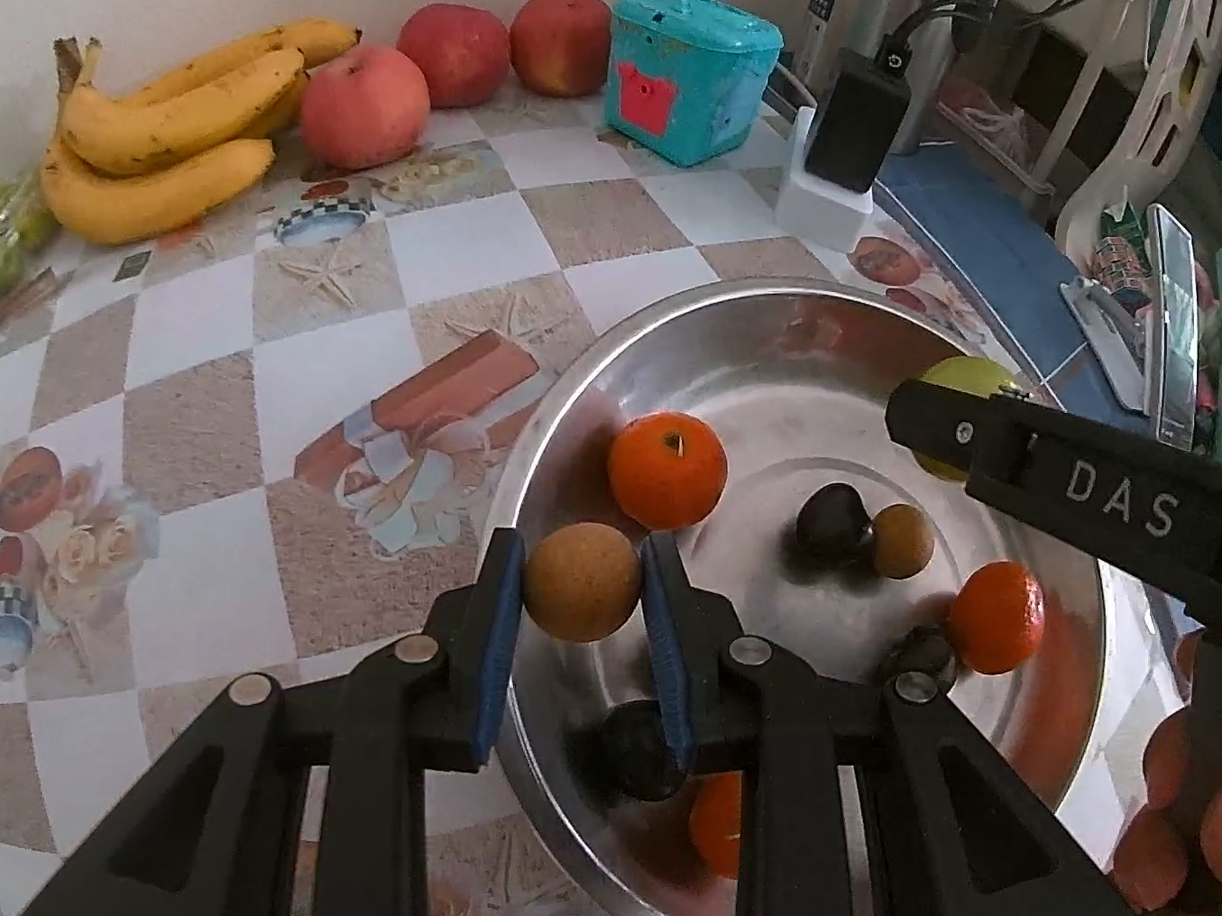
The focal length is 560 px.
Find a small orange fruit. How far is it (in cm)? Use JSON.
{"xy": [667, 458], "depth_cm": 15.8}
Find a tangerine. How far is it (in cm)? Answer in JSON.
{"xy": [718, 800], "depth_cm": 10.9}
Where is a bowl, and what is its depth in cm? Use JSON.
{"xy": [793, 369], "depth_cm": 20.6}
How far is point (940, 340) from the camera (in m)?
0.191
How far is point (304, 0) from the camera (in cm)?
27.6
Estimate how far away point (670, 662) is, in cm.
8.0
